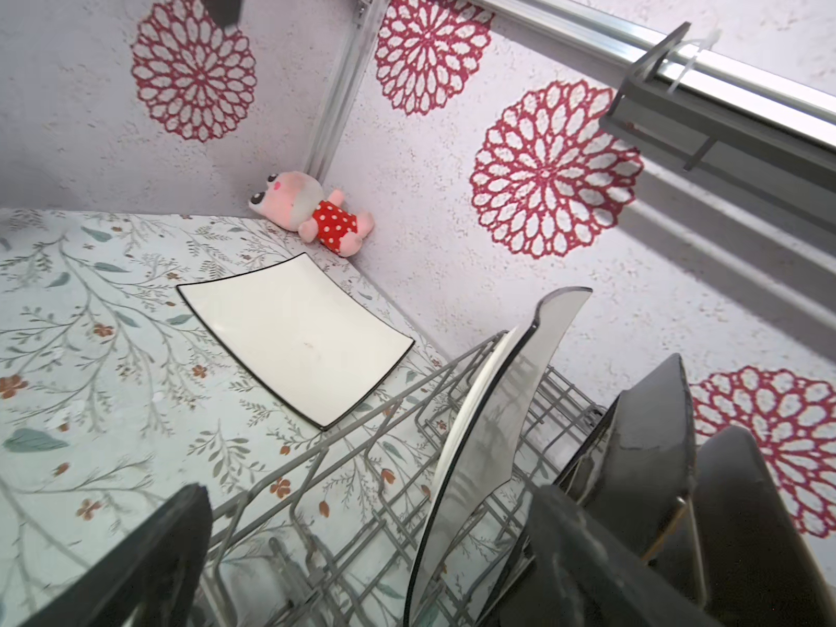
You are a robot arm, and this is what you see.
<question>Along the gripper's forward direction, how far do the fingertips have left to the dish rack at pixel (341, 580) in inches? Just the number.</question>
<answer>3.2</answer>
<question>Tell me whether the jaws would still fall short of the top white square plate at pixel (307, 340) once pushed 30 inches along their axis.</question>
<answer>No</answer>
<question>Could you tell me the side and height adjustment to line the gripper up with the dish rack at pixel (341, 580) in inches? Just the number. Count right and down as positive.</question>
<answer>[-0.8, 7.6]</answer>
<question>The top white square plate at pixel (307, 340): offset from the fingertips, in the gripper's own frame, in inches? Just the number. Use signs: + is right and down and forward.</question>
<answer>[-2.9, 5.6, 12.0]</answer>
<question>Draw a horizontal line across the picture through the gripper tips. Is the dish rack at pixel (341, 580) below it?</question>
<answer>Yes</answer>
